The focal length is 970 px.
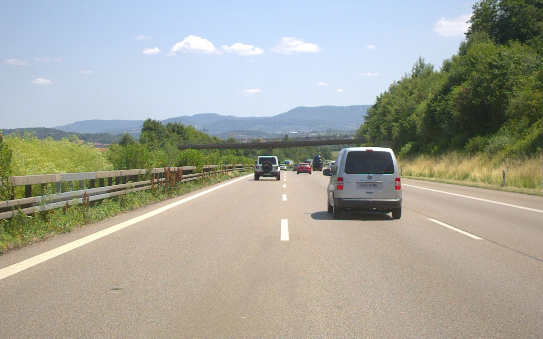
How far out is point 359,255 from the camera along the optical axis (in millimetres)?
15135

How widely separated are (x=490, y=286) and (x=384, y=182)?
11.2 m

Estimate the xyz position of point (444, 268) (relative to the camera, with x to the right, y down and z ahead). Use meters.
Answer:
(2.43, 1.42, 13.44)

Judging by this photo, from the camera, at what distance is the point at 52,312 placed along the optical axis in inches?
373

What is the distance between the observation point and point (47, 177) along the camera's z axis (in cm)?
1997

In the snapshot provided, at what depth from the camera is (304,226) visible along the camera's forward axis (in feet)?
69.1

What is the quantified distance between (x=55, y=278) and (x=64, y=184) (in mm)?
10985

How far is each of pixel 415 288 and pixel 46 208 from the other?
28.9 ft

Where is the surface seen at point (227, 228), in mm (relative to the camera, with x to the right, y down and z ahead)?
(-894, 1332, 20652)

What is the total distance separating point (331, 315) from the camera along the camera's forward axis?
30.7 ft

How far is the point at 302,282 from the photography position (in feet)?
38.7

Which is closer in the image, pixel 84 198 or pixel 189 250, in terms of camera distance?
pixel 189 250

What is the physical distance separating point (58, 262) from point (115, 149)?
2013 centimetres

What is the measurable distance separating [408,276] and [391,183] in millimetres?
10150

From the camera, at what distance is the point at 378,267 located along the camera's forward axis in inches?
533

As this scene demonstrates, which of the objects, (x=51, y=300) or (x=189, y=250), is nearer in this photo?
(x=51, y=300)

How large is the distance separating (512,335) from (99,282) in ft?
17.2

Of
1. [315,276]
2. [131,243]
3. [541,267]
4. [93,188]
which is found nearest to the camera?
[315,276]

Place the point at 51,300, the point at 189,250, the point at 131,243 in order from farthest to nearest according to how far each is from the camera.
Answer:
1. the point at 131,243
2. the point at 189,250
3. the point at 51,300

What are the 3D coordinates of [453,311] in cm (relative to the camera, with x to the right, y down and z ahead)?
(186, 146, 978)

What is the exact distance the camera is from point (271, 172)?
70.5 m

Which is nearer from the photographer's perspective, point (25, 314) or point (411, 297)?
point (25, 314)

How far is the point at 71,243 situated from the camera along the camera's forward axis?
16672 mm
